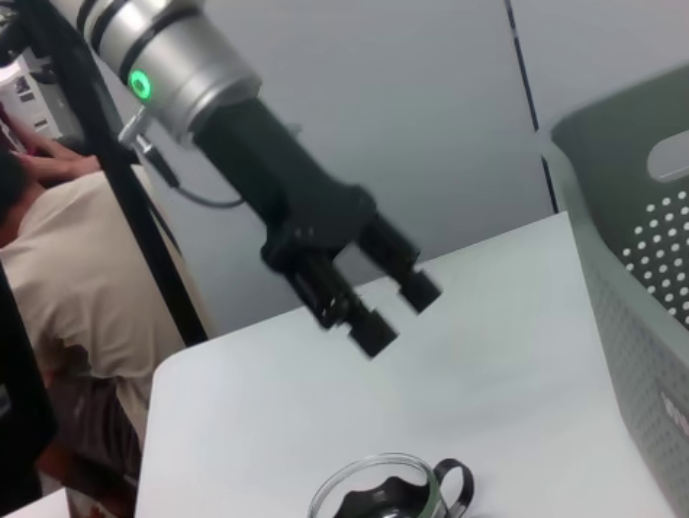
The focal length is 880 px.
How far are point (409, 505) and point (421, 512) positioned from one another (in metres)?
0.052

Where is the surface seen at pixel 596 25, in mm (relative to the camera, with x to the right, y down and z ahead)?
(243, -225, 845)

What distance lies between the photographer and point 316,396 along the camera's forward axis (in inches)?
26.53

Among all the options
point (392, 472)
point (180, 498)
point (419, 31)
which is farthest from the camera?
point (419, 31)

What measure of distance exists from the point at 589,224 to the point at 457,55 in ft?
1.527

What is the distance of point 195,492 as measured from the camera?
617mm

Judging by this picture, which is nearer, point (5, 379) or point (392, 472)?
point (392, 472)

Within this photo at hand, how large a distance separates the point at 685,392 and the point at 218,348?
51.0 cm

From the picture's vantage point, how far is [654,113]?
1.655 feet

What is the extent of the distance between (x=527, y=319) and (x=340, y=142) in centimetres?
30.3

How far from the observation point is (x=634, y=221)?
20.65 inches

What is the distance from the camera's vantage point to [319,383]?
68.9 centimetres

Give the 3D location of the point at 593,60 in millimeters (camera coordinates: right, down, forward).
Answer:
(245, -195, 859)

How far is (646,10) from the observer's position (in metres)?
0.841

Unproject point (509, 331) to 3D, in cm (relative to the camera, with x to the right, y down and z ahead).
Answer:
(12.6, 5.5, 66.5)

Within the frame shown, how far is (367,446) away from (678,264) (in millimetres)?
234

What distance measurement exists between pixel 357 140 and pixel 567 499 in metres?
0.479

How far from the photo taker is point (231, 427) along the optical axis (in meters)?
0.676

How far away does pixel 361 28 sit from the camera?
0.836 m

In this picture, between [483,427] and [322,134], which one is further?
[322,134]

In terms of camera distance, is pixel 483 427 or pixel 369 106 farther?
pixel 369 106

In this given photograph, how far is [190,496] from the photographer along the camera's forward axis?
2.015ft

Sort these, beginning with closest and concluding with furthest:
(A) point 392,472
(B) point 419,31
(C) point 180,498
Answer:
(A) point 392,472 → (C) point 180,498 → (B) point 419,31
